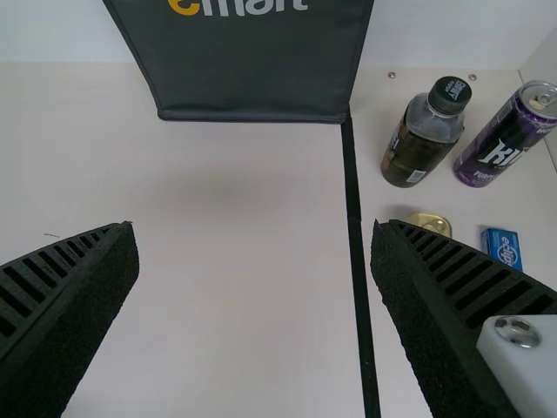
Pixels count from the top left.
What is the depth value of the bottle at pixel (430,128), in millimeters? 385 mm
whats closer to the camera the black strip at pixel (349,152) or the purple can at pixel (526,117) the purple can
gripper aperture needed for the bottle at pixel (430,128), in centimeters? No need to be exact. 7 cm
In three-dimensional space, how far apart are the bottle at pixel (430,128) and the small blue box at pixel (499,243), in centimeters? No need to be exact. 18 cm
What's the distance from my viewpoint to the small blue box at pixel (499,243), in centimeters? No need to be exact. 43 cm
